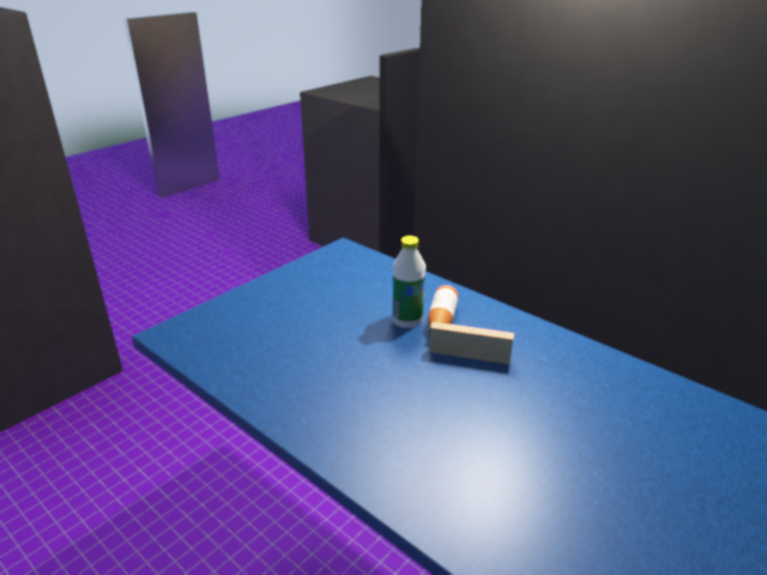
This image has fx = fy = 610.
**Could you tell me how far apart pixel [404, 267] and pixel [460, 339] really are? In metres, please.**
0.172

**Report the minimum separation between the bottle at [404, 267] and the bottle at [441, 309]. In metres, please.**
0.013

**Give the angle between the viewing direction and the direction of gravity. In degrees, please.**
59

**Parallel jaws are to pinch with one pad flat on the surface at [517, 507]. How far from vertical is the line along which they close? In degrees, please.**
0

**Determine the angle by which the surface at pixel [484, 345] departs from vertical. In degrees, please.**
0

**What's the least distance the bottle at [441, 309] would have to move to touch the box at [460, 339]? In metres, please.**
0.012

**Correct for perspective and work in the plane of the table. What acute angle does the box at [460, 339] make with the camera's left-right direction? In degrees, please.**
14

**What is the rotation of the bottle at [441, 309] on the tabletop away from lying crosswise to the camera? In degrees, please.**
77

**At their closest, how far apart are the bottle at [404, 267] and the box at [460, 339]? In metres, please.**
0.072

